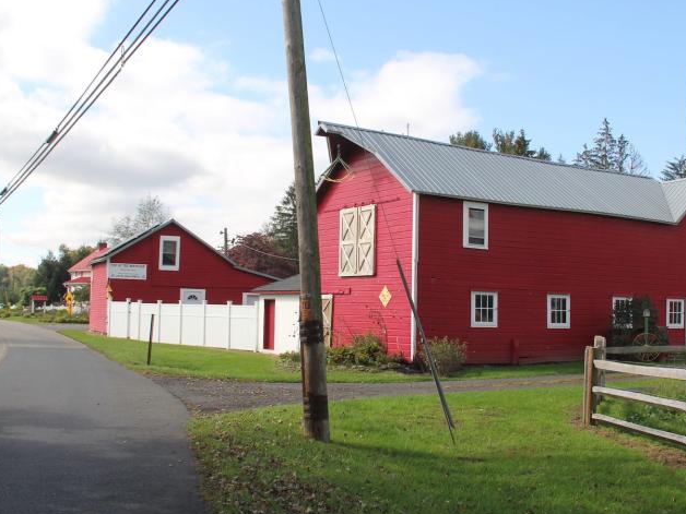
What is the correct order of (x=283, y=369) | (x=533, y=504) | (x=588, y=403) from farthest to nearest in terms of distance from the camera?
(x=283, y=369) → (x=588, y=403) → (x=533, y=504)

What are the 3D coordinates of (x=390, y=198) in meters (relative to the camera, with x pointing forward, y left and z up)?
(23.45, -1.47, 1.83)

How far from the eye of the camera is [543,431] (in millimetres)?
10411

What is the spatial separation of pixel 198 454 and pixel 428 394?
6516 mm

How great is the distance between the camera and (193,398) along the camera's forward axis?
1480cm

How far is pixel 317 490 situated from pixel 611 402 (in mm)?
6031

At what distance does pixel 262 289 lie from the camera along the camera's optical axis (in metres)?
27.9

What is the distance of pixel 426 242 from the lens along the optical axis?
22.5 meters

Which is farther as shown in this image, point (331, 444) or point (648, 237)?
point (648, 237)

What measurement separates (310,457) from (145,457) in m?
2.11

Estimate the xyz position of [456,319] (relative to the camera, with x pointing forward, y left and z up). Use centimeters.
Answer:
(2314, -346, -191)

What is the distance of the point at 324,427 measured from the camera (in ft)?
32.2

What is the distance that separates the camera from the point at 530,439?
9920mm

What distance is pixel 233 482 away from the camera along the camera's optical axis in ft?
25.9

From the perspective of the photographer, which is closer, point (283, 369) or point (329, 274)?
point (283, 369)

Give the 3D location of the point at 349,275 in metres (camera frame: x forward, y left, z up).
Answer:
(24.73, -0.20, -0.61)

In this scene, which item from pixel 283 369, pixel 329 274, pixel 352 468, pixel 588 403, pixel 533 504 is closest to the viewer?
pixel 533 504

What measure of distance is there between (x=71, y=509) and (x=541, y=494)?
447 centimetres

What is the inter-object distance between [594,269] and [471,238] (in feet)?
18.8

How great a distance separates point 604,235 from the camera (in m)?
27.0

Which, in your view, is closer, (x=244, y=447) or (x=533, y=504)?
(x=533, y=504)

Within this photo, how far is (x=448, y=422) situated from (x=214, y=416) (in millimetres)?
4198

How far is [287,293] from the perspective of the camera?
26.0 m
